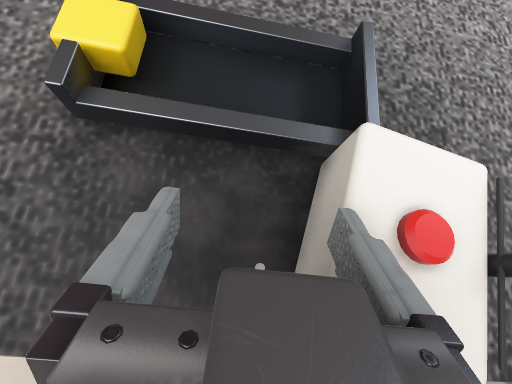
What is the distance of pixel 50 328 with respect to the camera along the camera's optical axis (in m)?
0.069

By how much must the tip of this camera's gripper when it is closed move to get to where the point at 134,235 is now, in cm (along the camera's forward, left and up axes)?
(-5.2, 5.1, -0.2)

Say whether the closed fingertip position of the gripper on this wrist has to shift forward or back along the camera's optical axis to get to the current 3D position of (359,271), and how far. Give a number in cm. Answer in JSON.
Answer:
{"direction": "back", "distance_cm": 3.7}

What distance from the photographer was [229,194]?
25.6 centimetres

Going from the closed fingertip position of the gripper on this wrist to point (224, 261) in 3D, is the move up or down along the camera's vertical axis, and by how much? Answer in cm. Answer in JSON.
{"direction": "down", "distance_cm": 4.9}

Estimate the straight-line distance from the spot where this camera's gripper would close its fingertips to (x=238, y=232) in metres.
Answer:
0.093

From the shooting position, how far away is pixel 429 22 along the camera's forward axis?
38.1cm

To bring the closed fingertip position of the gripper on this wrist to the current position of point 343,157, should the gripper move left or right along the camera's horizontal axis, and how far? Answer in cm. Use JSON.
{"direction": "right", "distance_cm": 7.2}

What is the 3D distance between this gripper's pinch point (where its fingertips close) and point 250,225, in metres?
0.094

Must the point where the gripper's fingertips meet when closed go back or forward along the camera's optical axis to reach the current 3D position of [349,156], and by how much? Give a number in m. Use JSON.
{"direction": "forward", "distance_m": 0.042}

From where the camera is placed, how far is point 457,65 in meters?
0.362

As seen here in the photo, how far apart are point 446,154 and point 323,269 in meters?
0.132

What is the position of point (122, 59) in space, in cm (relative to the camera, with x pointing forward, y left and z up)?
(22.3, 11.6, 11.5)

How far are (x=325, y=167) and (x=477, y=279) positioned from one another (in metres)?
0.141

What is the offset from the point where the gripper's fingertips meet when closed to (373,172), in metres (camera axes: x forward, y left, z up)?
(0.026, -0.083, 0.029)

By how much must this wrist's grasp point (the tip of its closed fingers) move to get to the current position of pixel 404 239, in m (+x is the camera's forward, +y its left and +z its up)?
(0.008, -0.095, -0.015)

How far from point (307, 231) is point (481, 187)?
0.137m

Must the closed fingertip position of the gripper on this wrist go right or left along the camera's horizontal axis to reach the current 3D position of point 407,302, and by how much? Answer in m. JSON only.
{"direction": "right", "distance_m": 0.054}

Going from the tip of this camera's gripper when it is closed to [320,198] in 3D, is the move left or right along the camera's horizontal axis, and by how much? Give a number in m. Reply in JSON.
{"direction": "right", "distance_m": 0.058}

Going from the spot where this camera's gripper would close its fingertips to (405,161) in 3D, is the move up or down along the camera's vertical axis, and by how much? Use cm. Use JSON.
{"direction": "up", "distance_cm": 3.8}
